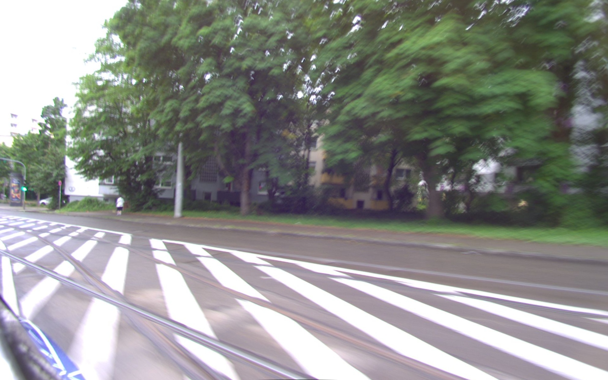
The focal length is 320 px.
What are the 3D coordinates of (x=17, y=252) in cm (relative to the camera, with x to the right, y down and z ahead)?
(-767, 170, 861)

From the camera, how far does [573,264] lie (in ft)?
26.3

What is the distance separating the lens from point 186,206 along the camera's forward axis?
27585mm

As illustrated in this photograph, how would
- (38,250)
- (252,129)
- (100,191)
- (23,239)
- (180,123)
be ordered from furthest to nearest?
(100,191) → (252,129) → (180,123) → (23,239) → (38,250)

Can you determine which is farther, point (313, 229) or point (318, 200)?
point (318, 200)

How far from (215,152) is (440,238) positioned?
14173 mm

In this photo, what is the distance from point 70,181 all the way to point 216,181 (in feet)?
53.0

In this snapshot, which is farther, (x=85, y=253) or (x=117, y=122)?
(x=117, y=122)

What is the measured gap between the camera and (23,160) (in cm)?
3963

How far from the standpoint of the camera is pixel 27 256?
26.8 feet

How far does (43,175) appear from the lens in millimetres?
34646

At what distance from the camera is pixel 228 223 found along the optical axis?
1896 cm

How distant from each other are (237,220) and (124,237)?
330 inches

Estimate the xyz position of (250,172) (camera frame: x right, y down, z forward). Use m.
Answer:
(-3.26, -1.05, 21.18)

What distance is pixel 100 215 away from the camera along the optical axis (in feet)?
94.0

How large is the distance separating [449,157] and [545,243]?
774 cm

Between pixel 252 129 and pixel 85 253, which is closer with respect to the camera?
pixel 85 253

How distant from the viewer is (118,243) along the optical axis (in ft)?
34.5

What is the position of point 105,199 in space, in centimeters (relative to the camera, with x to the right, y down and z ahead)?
(-2226, 113, 3622)

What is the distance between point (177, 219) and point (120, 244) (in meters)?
12.1

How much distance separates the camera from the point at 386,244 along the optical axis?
1118cm

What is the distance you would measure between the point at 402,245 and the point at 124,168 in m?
22.4

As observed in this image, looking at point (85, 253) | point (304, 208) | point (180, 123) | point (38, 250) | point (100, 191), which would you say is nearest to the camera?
point (85, 253)
